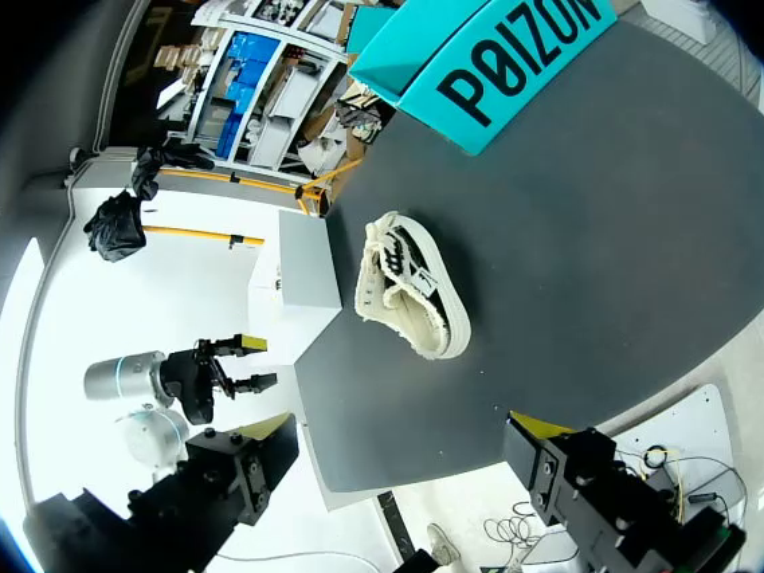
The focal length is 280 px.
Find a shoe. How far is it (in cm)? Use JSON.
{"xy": [408, 287], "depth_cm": 34.1}
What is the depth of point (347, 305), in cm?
61.4
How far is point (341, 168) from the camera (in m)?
1.93
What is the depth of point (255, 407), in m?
1.43
